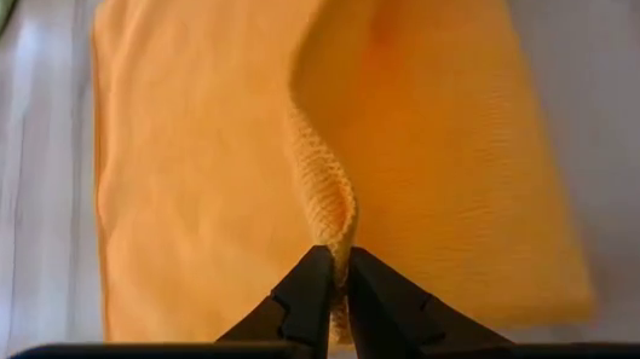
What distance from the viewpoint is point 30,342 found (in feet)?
0.99

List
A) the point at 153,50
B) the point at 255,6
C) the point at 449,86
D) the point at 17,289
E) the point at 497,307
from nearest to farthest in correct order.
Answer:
the point at 497,307 → the point at 449,86 → the point at 255,6 → the point at 153,50 → the point at 17,289

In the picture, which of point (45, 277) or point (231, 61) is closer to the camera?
point (231, 61)

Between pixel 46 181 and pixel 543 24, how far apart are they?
37.7cm

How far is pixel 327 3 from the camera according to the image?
185mm

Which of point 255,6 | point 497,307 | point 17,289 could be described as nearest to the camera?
point 497,307

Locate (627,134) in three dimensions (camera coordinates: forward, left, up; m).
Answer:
(0.133, -0.101, 0.015)

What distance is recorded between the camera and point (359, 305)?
0.277 feet

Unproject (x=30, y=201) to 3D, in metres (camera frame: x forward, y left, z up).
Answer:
(0.341, 0.264, -0.020)

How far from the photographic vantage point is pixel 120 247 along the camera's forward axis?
25.5 cm

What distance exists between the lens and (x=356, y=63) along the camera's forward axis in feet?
0.58

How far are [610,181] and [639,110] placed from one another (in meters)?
0.03

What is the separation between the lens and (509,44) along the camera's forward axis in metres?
0.15

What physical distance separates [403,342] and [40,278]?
0.35m

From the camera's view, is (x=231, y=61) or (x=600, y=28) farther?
(x=231, y=61)

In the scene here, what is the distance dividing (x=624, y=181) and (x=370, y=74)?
0.327 feet

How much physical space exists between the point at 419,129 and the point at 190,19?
180 millimetres

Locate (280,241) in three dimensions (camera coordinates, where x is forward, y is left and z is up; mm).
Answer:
(190, 20, -30)

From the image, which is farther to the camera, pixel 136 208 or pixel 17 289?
pixel 17 289

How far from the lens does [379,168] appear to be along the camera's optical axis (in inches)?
6.43

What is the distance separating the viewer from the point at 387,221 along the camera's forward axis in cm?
15.6

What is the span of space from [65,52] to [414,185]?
0.36m

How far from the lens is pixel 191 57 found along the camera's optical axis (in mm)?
251
